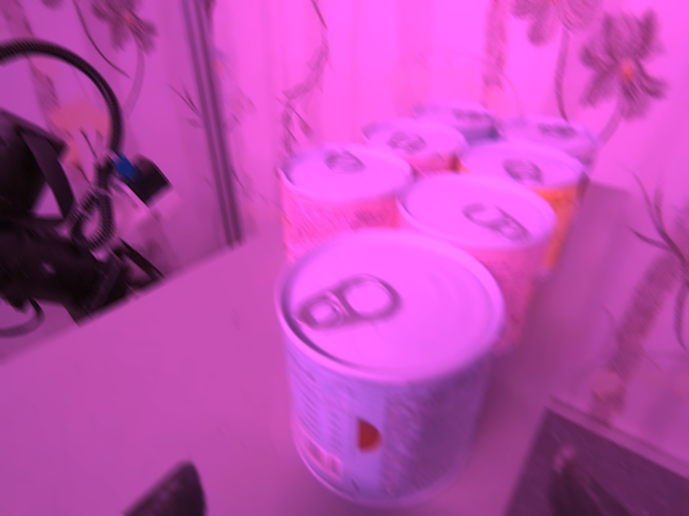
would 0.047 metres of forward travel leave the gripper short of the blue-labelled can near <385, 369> nope
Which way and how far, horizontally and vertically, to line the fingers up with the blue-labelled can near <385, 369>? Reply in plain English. Lining the jaws up with the blue-labelled can near <385, 369> requires a translation of 0.004 metres right and 0.016 metres up.
